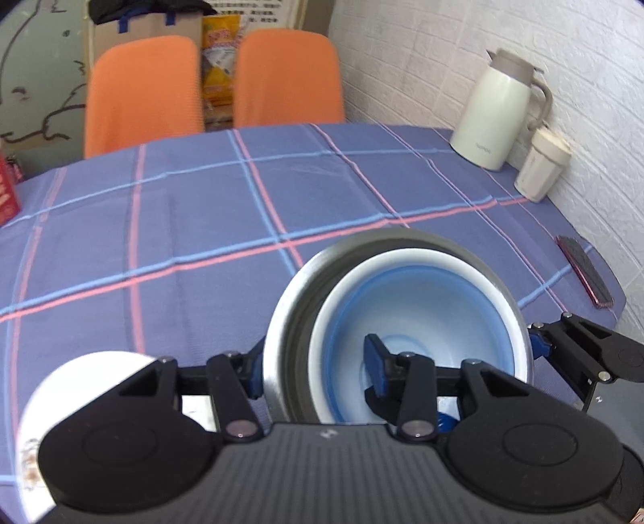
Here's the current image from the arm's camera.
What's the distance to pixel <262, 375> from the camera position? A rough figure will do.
0.11 metres
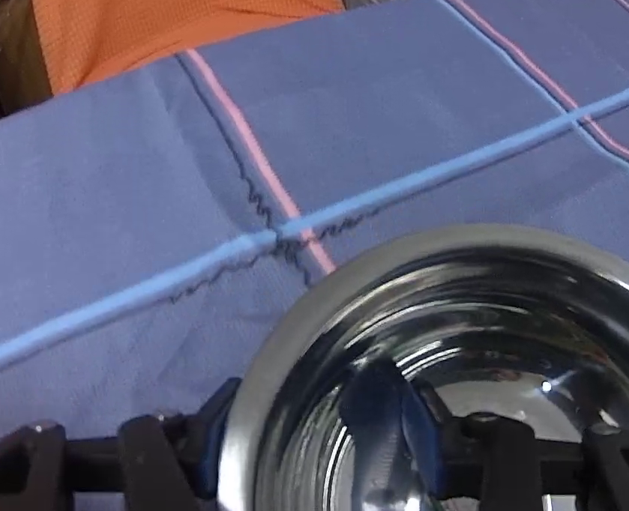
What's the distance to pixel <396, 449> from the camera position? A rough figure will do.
0.14 metres
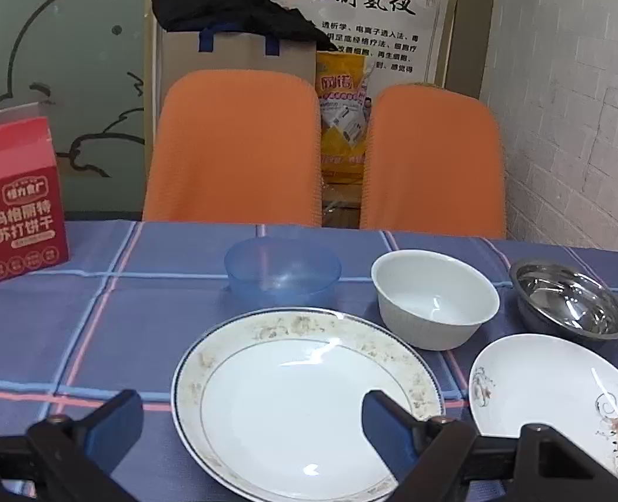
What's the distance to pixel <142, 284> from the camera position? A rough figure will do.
0.39 metres
